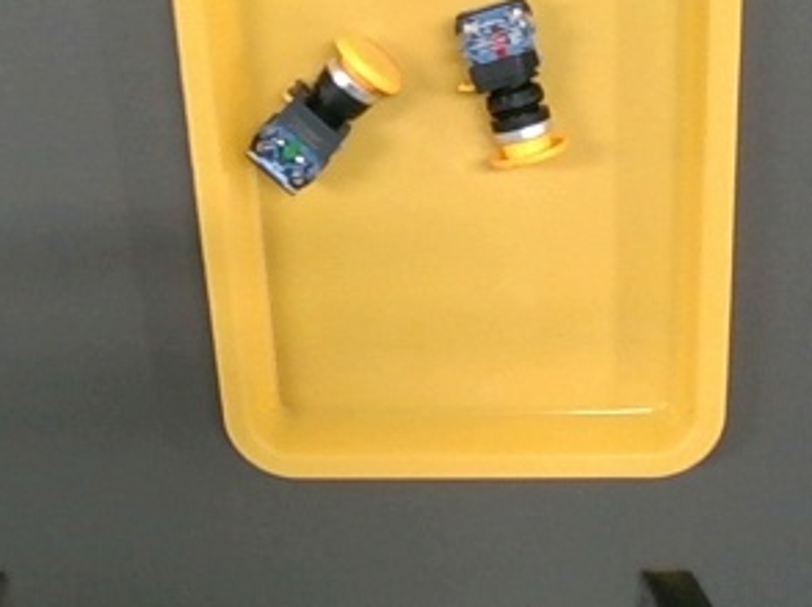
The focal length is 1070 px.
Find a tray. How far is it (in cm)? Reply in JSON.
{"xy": [437, 313], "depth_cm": 58.0}
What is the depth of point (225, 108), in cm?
53.6
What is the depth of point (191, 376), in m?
0.610
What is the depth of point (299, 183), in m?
0.538
